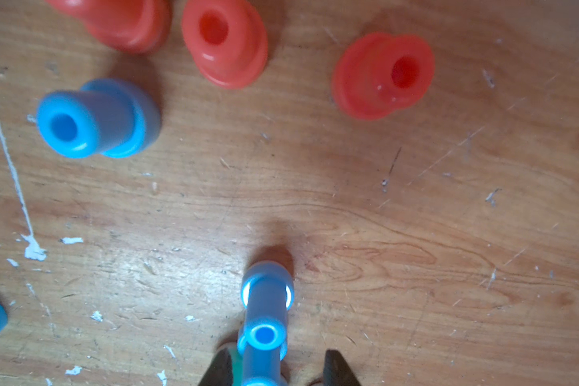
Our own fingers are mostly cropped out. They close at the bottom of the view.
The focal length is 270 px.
Prompt: How far forward along the gripper's axis does the blue stamp near (265, 379) sit relative to the gripper's fingertips?
Response: ~0.5 in.

Prompt: How far do you have to raise or lower the gripper, in its own frame, to point straight at the blue stamp near (265, 379)?
Response: Down: 0.9 in.

Prompt: Side offset from my fingertips to the blue stamp near (265, 379)?
Response: Left: 0.3 in.

